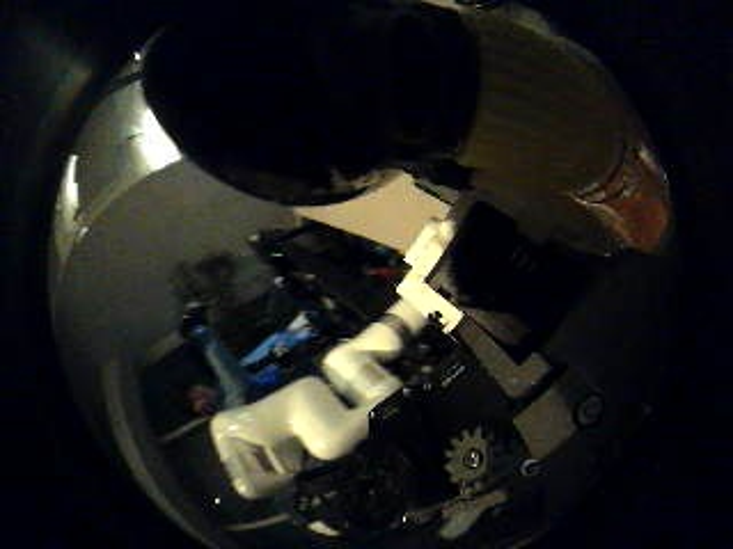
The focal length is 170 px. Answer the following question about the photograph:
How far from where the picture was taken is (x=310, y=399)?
0.756ft

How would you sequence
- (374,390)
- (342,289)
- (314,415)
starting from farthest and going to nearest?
(342,289), (374,390), (314,415)

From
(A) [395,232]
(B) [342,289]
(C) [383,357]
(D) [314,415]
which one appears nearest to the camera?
(D) [314,415]

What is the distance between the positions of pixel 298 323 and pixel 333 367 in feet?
2.212

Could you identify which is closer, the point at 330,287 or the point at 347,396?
the point at 347,396

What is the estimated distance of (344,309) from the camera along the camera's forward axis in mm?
597

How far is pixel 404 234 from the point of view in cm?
40.0

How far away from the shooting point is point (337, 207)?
0.548 metres

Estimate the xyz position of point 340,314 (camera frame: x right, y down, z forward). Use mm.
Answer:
(-88, 161, 616)

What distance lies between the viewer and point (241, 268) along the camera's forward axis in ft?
5.913

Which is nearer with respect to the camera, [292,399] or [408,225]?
[292,399]

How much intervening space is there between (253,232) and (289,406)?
6.426ft

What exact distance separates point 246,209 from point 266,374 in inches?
62.16

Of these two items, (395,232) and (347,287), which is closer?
(395,232)

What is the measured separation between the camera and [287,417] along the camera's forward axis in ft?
0.665

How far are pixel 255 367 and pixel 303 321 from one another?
36.0cm

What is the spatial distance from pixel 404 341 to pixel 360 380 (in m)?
0.135

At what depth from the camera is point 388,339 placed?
13.79 inches

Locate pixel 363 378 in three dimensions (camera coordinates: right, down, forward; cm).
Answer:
(-0.2, 19.0, 27.4)

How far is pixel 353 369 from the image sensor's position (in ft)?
0.950

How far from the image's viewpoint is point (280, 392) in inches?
9.51

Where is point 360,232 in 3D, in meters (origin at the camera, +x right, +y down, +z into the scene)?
(-0.011, -0.114, 0.513)

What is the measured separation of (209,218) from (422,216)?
184.6 cm
